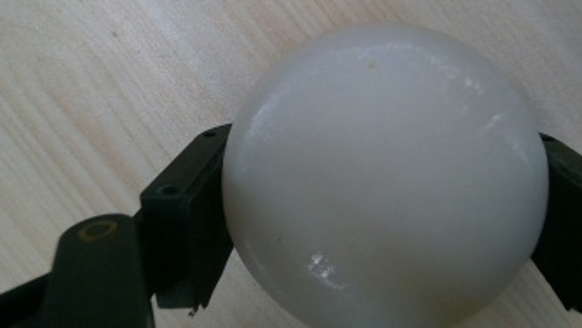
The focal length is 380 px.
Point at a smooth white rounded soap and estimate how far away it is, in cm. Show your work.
Location: (384, 184)
Opposite edges: (223, 176), (546, 176)
Apparent size = 546 − 223 = 323 px
True size ≈ 6.3 cm
Distance = focal length × true size / apparent size = 380 × 6.3 / 323 = 7.4 cm
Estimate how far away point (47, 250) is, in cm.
11.8
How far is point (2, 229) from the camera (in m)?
0.118
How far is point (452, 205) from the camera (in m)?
0.069
